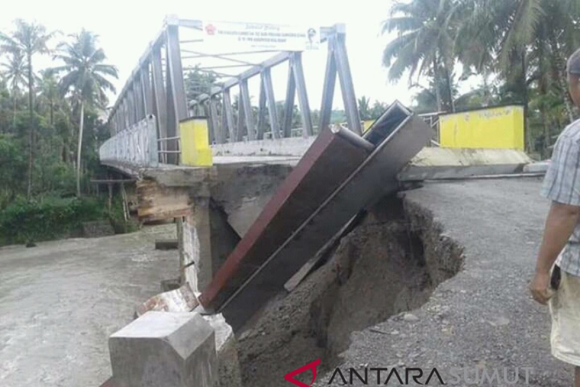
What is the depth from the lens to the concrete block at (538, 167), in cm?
768.8
